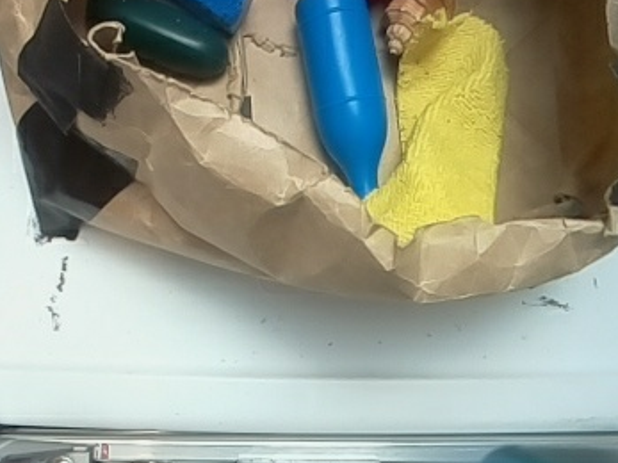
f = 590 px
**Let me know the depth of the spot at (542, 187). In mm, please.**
273

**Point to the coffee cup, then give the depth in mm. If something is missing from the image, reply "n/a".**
n/a

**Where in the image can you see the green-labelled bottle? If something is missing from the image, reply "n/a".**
n/a

